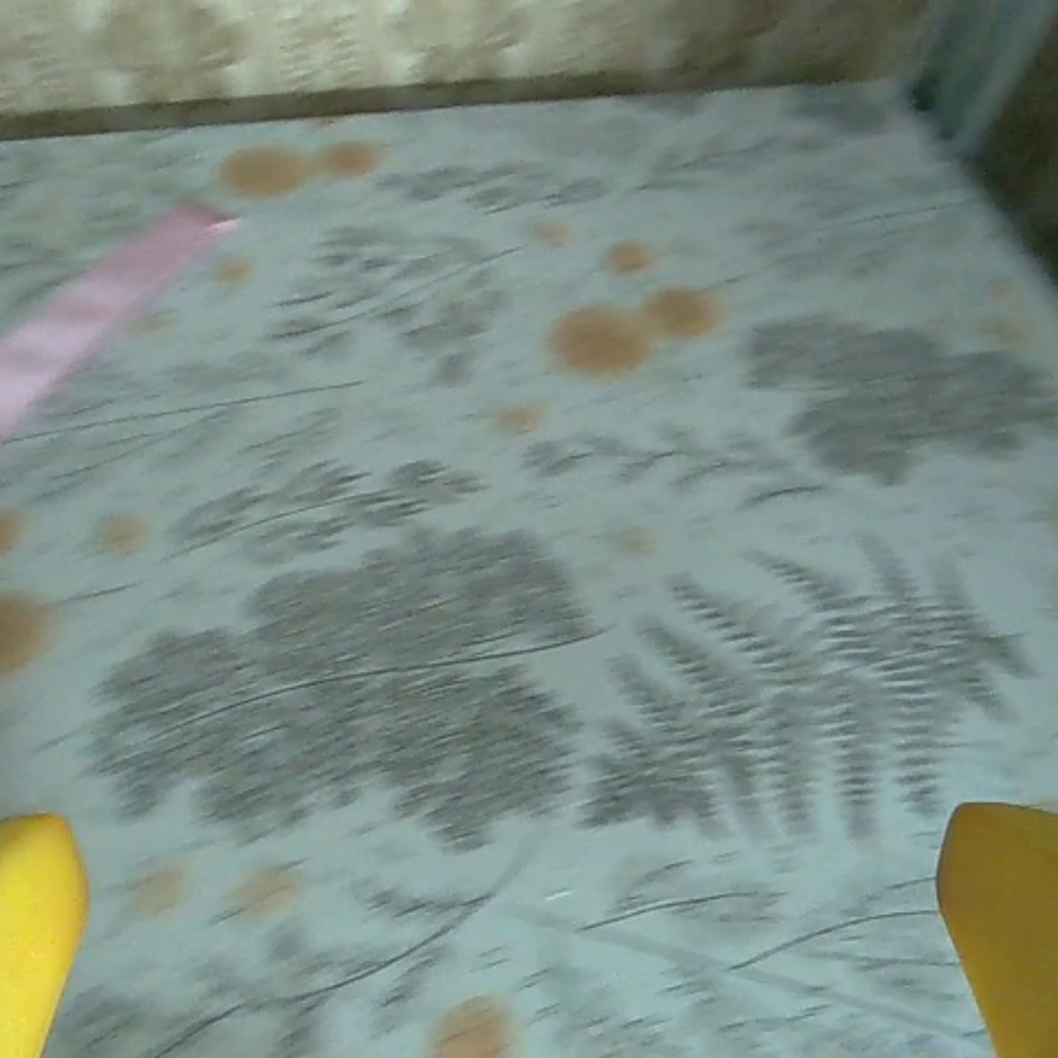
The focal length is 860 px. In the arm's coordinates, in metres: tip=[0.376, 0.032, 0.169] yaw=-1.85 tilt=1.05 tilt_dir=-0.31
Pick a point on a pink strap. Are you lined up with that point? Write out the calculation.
Pink strap: at (40, 355)
Spot straight below the gripper: (485, 1009)
Offset right in the picture ≈ -0.171 m
Offset up in the picture ≈ 0.223 m
Picture right, in the arm's axes = (cos(yaw), sin(yaw)) = (cos(-1.85), sin(-1.85)) = (-0.276, -0.961)
Picture up, in the arm's axes = (-sin(yaw), cos(yaw)) = (0.961, -0.276)
Move = offset right * picture right + offset up * picture up = -0.171 * (-0.276, -0.961) + 0.223 * (0.961, -0.276) = (0.261, 0.103) m
New position = tip + move = (0.376, 0.032) + (0.261, 0.103) = (0.637, 0.135) m
Length of the move = sqrt(0.261^2 + 0.103^2) = 0.281 m
Lined up (within 0.02 m)? 0.281 >= 0.02, so no
